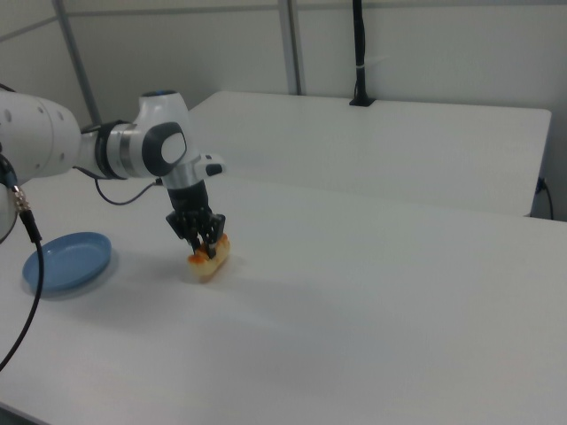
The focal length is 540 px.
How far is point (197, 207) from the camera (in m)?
1.066
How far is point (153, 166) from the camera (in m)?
0.918
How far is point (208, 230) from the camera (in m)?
1.115
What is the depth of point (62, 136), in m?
0.707
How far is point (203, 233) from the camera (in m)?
1.100
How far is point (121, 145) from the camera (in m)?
0.915
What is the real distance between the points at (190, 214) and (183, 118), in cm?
20.7
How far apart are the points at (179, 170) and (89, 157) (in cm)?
16.4
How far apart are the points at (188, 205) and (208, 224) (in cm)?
8.1
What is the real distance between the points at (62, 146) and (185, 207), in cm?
37.3
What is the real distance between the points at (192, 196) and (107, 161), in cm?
18.4
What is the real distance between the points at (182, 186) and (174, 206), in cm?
6.0
